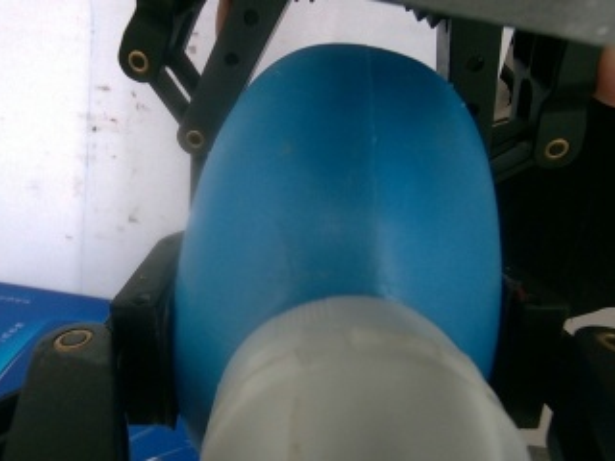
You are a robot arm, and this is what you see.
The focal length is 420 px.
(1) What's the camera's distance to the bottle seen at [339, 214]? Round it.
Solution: 6 cm
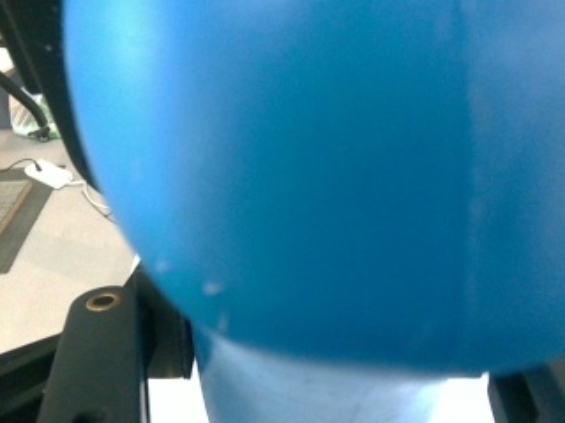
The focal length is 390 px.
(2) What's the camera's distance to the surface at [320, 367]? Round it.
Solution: 6 cm
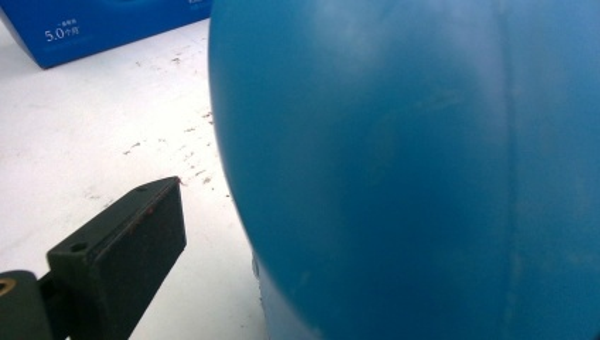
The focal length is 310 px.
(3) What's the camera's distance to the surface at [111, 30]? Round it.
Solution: 36 cm
